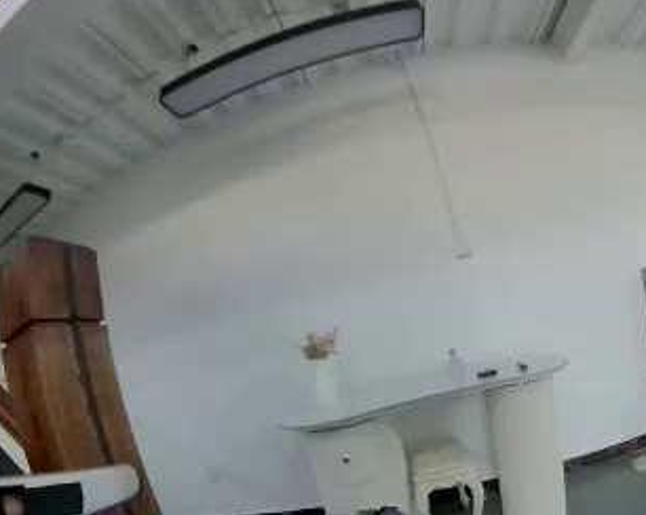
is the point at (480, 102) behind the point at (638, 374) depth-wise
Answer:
yep
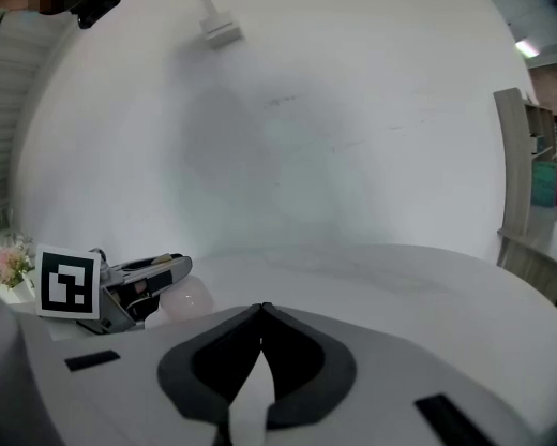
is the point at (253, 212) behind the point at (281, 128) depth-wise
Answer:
yep
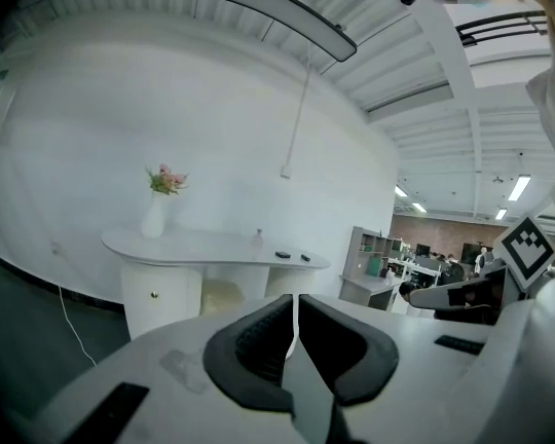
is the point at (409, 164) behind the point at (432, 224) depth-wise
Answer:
nope
